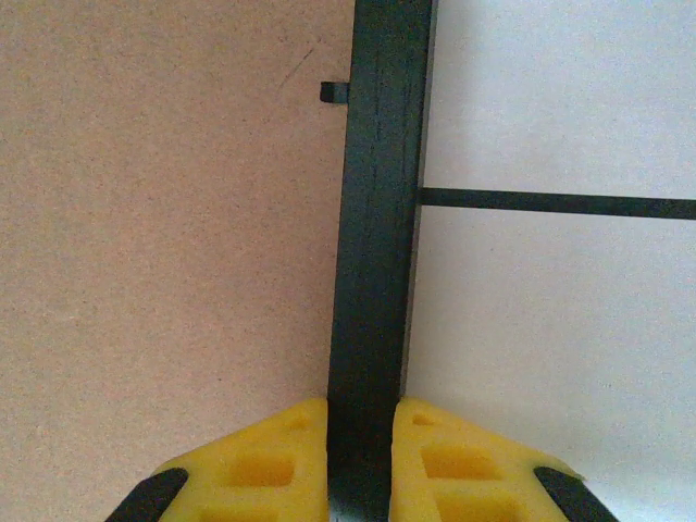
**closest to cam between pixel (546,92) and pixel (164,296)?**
pixel (546,92)

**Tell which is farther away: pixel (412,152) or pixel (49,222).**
pixel (49,222)

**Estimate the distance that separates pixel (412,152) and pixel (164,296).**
7.6 centimeters

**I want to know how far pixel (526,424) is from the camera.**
9.4 centimeters

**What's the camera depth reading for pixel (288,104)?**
10.2 centimeters

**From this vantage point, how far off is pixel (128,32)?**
11.1 centimeters

